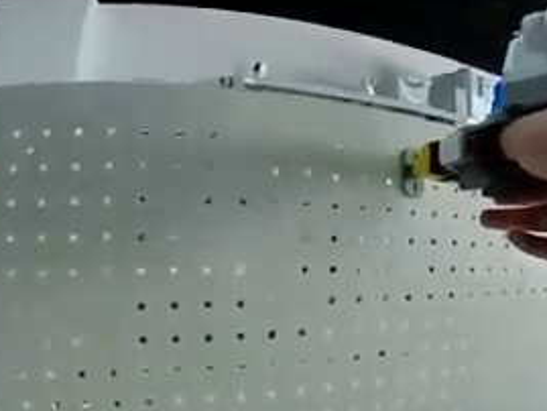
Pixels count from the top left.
Q: Give me the difference in range between point <340, 86> and point <354, 210>, the first being farther. In mm, please. No need to be exact. Digits only.
A: 2734
Q: Along the viewing direction, how far away is point <13, 206> (mm)? No need to be exact. Digits only.
A: 281
Q: How much farther from the viewer is point <421, 96> than point <80, 361> (mm)? No need to be exact. Digits only.
A: 2500
